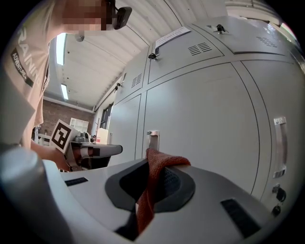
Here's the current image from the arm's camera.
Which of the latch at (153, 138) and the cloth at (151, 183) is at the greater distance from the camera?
the latch
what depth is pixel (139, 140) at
around 0.217 m
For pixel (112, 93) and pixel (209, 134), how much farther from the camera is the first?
around 2.050 m
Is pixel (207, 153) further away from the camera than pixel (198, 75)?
no
